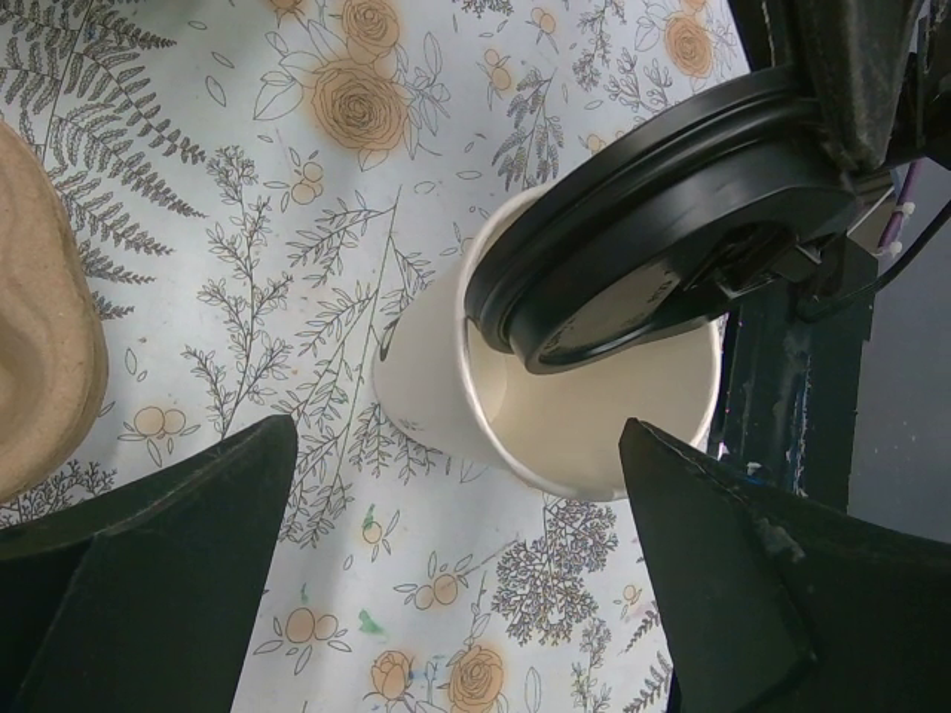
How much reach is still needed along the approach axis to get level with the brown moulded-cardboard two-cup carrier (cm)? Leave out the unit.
0.6

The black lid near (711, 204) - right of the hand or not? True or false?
true

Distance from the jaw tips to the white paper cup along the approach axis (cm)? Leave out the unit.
2.3

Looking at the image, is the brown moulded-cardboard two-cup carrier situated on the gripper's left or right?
left

